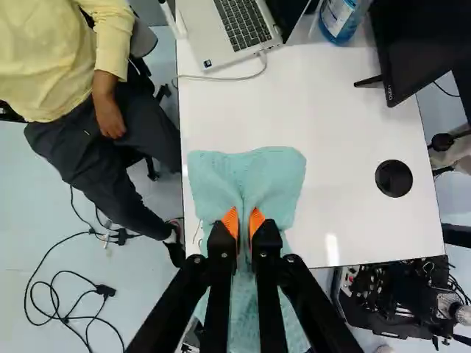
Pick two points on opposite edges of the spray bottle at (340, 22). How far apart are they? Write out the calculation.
Actual span: about 9.9 cm
Endpoints: (319, 22), (360, 22)
Span in the image = 360 - 319 = 41 px
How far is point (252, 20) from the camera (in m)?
0.449
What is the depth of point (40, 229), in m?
1.216
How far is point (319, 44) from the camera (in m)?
0.451
